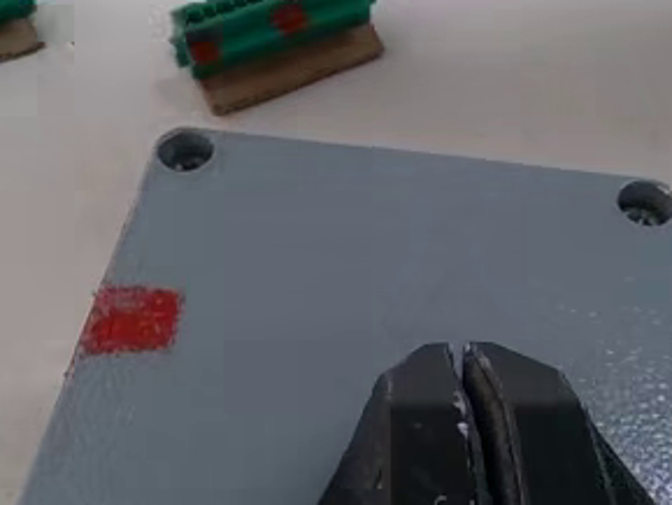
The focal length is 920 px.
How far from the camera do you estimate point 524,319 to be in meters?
0.111

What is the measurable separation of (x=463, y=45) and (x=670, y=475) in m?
0.159

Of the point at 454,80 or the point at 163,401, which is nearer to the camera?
the point at 163,401

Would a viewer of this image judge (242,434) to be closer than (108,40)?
Yes

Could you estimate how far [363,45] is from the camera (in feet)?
0.750

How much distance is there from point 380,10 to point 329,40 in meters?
0.023

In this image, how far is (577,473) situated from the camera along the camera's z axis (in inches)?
2.70

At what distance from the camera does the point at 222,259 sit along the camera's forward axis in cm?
12.1

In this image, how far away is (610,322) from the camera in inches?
4.36

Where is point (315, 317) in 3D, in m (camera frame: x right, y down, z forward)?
(-0.002, 0.008, 0.112)

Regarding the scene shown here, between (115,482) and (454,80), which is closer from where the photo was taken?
(115,482)

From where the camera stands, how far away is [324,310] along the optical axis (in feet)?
0.370

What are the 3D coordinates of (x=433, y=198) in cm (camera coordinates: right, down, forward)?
(1.3, -0.7, 12.4)

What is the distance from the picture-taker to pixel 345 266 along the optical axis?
0.118m

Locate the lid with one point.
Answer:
(352, 420)

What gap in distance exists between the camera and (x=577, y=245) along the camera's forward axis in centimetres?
11.8

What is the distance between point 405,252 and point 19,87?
14.2 cm

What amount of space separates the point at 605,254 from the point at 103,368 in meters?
0.064
